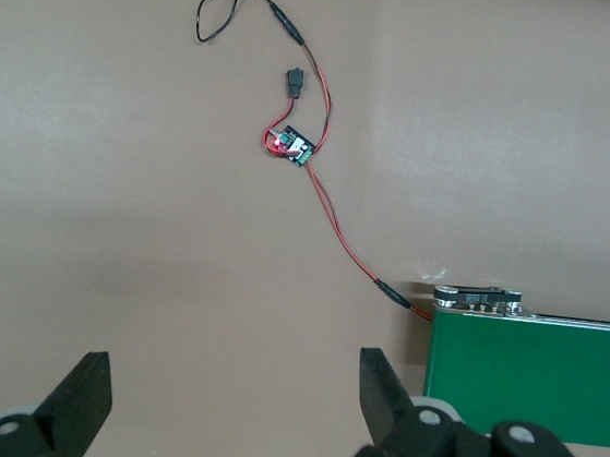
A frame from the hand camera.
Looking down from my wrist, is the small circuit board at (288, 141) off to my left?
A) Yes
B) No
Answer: B
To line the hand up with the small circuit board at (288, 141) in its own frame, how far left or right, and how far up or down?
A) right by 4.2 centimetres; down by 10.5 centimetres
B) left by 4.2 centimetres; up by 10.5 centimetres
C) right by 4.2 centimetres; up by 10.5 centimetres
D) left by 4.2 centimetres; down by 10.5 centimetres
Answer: C
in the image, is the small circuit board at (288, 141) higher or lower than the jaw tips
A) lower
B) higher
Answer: B
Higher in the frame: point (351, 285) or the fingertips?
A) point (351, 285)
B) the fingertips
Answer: A
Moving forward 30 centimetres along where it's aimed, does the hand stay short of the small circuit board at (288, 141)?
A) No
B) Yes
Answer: B
